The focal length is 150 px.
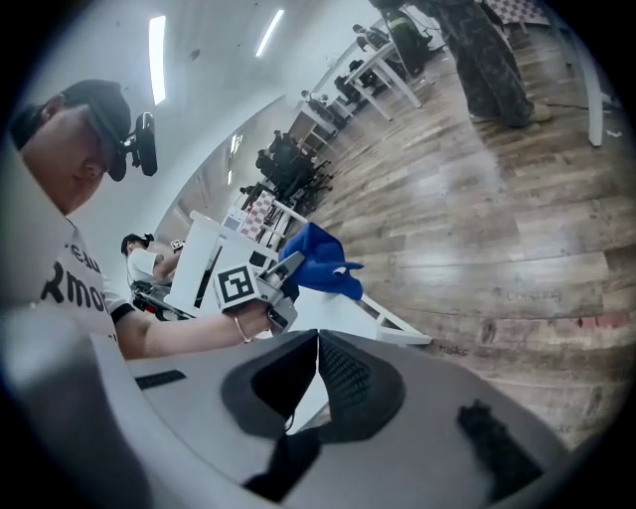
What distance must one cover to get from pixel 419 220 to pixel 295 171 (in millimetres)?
1847

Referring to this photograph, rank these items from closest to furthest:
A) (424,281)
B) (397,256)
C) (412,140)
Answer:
1. (424,281)
2. (397,256)
3. (412,140)

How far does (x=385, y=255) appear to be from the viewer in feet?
2.60

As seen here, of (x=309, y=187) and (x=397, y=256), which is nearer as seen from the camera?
(x=397, y=256)

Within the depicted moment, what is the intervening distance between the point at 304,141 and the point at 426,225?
5397mm

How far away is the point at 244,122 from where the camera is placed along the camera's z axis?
2572 mm

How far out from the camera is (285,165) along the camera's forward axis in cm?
209.7

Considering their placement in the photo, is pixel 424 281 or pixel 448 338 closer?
pixel 448 338

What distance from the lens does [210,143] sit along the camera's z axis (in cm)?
216.6

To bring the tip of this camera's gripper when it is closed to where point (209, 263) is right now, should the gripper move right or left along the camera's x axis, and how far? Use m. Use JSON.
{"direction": "left", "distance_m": 0.374}

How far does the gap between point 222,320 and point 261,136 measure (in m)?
6.11

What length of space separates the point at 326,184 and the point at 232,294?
91.56 inches

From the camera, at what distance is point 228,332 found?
21.6 centimetres

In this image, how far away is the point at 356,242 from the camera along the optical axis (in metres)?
1.05

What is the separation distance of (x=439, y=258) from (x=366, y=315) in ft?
1.67

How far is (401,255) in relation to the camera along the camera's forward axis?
703 millimetres

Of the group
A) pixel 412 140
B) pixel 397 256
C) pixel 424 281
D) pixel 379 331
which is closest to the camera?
pixel 379 331

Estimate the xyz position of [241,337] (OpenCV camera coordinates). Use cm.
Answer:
(-13.7, 14.2, 22.5)

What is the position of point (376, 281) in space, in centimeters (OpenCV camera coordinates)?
(29.4, 14.0, 76.8)

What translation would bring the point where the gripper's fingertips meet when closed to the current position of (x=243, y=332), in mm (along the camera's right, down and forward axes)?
(-126, 80, 120)

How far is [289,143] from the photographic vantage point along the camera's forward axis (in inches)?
73.33

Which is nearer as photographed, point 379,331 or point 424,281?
point 379,331

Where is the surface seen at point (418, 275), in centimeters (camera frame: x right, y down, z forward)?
(42.9, 8.9, 58.9)

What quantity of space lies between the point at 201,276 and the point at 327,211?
4.922 feet

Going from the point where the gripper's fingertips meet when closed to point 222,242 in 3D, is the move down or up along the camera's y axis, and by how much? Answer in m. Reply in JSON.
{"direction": "up", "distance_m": 0.098}

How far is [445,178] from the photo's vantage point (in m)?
0.64

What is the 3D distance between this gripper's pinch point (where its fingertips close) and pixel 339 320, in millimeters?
225
